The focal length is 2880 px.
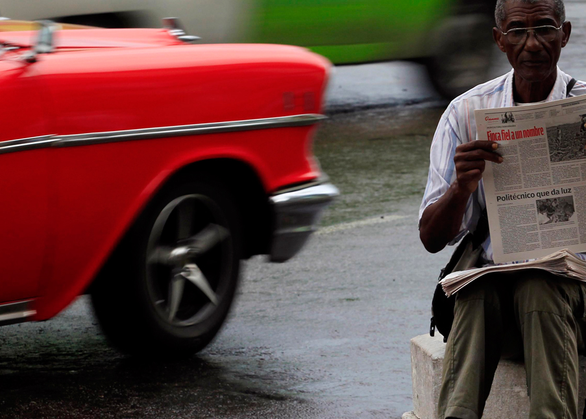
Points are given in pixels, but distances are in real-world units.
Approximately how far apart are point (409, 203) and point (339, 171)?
181 cm

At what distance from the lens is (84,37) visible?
12.0 m

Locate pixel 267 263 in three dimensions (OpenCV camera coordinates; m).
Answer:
(-0.13, 0.28, 14.78)

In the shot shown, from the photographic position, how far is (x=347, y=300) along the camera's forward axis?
43.7 feet

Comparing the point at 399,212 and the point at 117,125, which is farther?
the point at 399,212

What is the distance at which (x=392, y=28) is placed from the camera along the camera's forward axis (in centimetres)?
2105

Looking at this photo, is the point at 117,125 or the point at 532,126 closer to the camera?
the point at 532,126

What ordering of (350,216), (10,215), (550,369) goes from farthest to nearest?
(350,216) → (10,215) → (550,369)

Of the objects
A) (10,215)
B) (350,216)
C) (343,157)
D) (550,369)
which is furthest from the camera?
(343,157)

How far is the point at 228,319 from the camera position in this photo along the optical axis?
499 inches

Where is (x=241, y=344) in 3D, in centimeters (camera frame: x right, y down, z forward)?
(-22, 57, 1219)

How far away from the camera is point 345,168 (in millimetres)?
18845

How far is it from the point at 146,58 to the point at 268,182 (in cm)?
109

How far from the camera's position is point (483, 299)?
25.3 ft

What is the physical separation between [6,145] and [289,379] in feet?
5.82

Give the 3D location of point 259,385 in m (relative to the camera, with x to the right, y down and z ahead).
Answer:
(-0.13, 0.68, 11.13)

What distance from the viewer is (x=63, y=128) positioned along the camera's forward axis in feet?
34.1

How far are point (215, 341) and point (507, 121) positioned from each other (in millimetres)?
4723

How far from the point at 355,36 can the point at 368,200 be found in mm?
3769

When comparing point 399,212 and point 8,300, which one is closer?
point 8,300

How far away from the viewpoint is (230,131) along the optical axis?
37.7 feet

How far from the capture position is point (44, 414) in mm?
10396

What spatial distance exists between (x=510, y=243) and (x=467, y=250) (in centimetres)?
33
